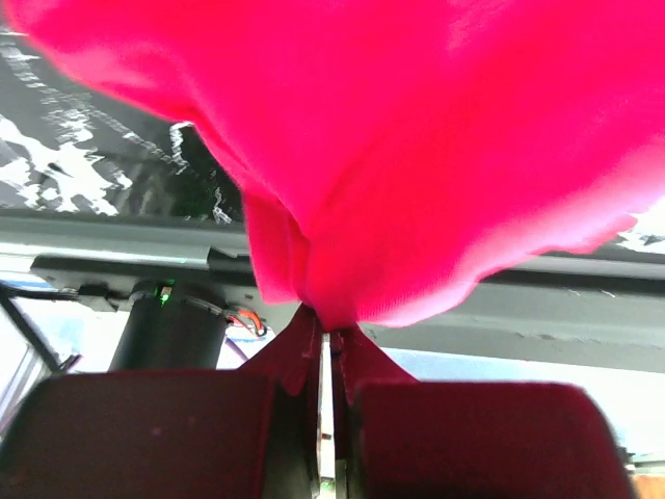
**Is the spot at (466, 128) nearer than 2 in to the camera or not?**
Nope

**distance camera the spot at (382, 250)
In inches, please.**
The camera sees the spot at (382, 250) at a depth of 5.1 in.

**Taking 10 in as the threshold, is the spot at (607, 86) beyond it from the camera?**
Nope

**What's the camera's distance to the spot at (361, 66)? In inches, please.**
The spot at (361, 66) appears at a camera distance of 4.6 in.

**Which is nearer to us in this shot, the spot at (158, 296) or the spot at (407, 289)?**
In the comparison between the spot at (158, 296) and the spot at (407, 289), the closer to the camera is the spot at (407, 289).

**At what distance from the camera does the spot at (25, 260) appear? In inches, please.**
The distance from the camera to the spot at (25, 260) comes out to 10.7 in.

